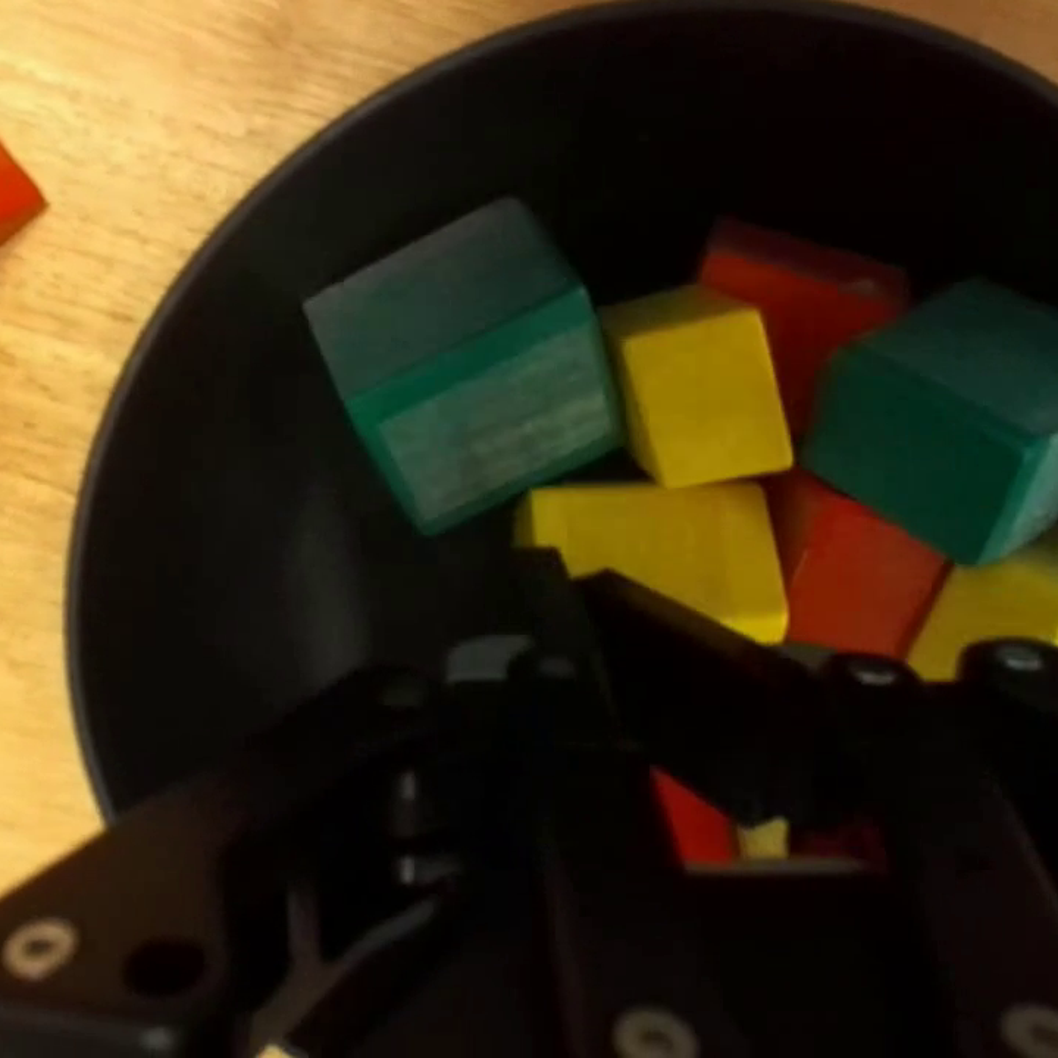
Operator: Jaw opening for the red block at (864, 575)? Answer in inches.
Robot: roughly 1.1 in
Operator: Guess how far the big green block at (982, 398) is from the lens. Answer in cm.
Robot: Roughly 15.2 cm.
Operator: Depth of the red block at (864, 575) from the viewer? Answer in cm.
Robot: The red block at (864, 575) sits about 17.7 cm away.
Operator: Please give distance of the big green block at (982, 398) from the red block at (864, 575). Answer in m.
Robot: Straight line: 0.036 m.
